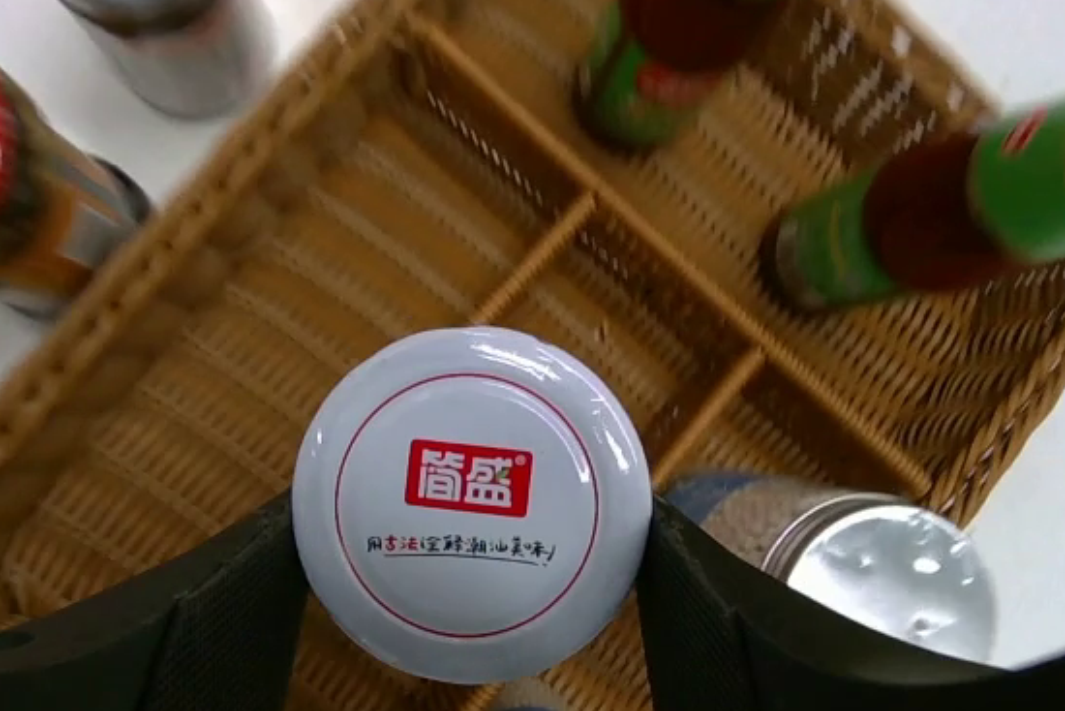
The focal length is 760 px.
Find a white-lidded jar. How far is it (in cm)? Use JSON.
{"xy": [467, 525], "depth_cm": 12.8}
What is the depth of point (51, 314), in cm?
29.9
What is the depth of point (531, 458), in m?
0.128
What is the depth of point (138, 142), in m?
0.305
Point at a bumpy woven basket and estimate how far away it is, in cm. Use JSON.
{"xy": [97, 365], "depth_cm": 26.0}
